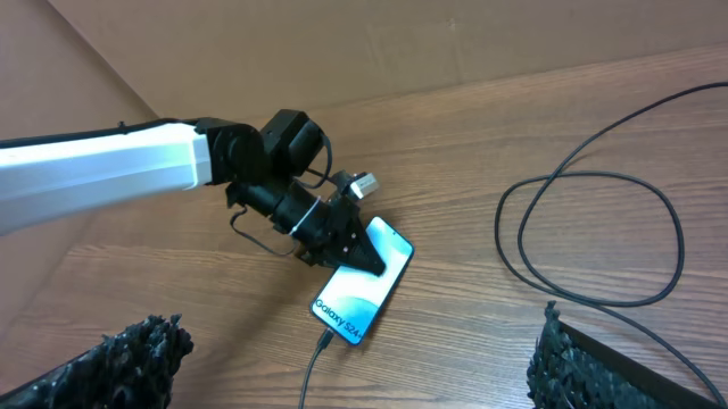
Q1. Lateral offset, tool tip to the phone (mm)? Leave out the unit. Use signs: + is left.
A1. 8

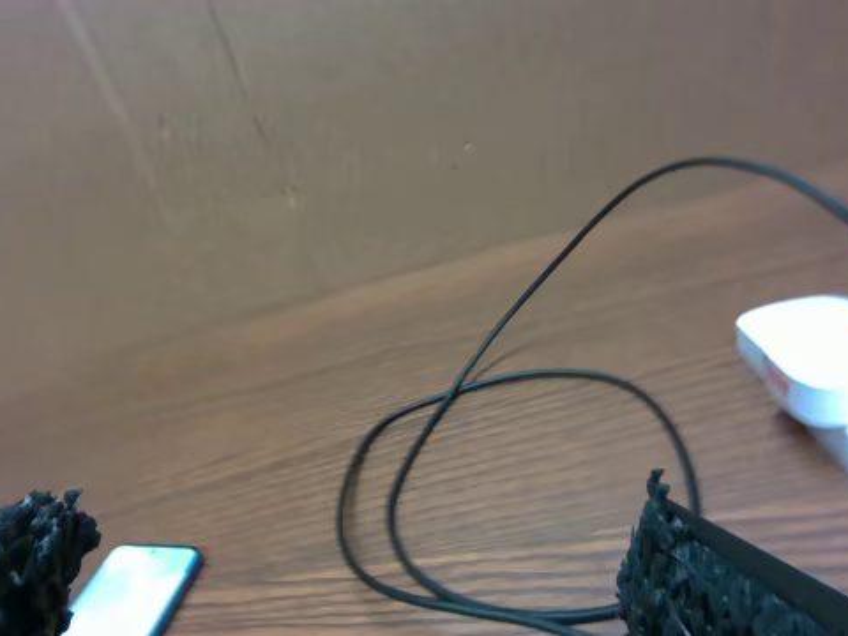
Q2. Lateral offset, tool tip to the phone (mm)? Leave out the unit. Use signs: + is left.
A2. 137

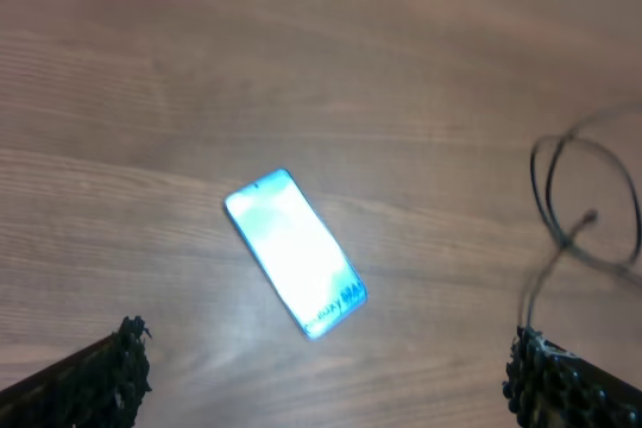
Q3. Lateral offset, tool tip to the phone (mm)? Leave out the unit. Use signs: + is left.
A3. 20

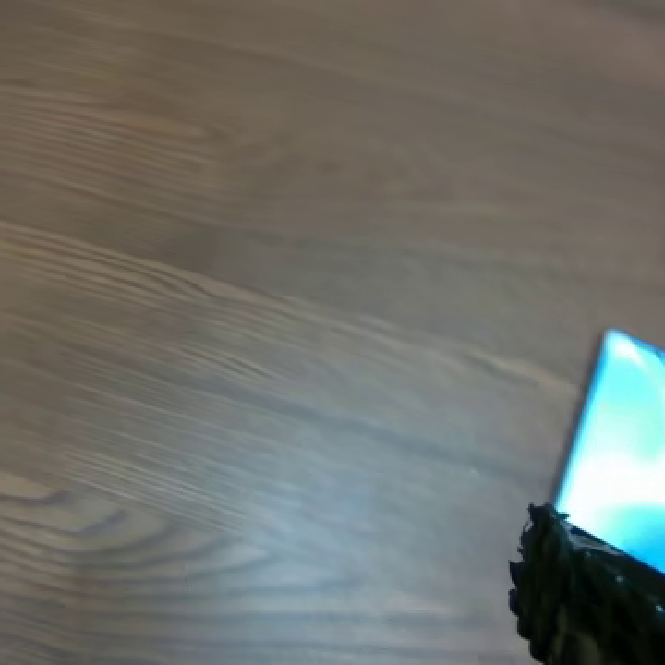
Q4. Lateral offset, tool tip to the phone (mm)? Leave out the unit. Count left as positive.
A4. -251

